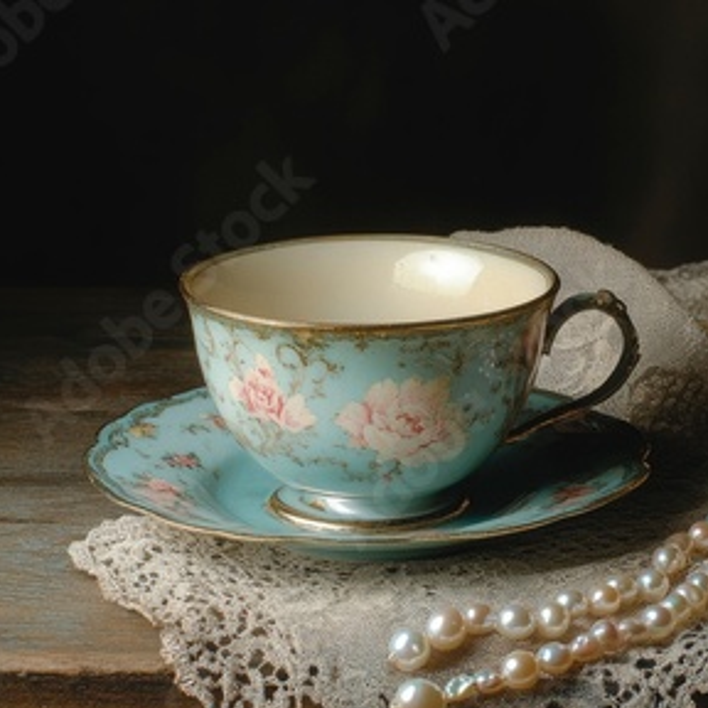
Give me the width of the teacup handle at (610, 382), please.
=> About 0.025 m, judging by the image.
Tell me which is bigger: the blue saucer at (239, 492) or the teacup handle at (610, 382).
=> The blue saucer.
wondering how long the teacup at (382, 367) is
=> Somewhere around 0.109 m.
